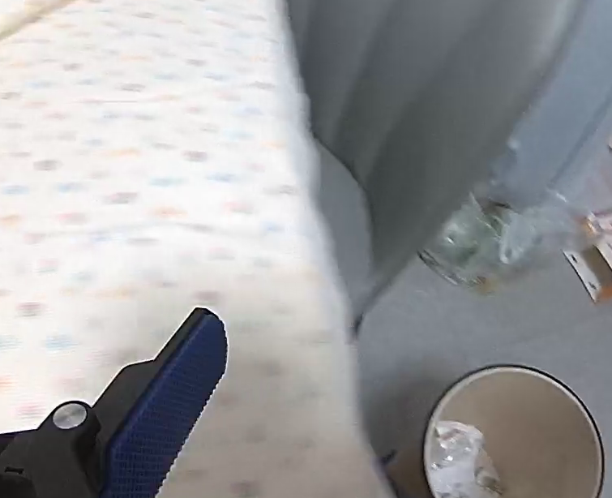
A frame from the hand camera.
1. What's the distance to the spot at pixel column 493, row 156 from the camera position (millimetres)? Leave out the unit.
451
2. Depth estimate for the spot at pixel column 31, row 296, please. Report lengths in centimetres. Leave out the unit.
21.7
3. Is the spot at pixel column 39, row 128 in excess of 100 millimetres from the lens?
Yep
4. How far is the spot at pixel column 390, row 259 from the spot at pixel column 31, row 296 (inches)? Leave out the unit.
17.5
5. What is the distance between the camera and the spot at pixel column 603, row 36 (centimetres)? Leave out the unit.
82.4
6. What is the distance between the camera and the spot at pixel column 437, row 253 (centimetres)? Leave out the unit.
111.1
